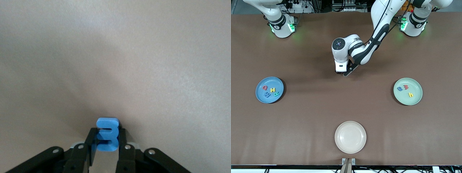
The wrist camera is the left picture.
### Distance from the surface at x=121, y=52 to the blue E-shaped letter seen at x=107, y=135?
Approx. 88 mm

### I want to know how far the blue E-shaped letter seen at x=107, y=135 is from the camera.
Approx. 147 mm

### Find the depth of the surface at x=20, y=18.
Approx. 146 mm

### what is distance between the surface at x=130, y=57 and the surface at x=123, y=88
Approx. 33 mm

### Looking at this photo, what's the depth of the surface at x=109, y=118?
Approx. 152 mm

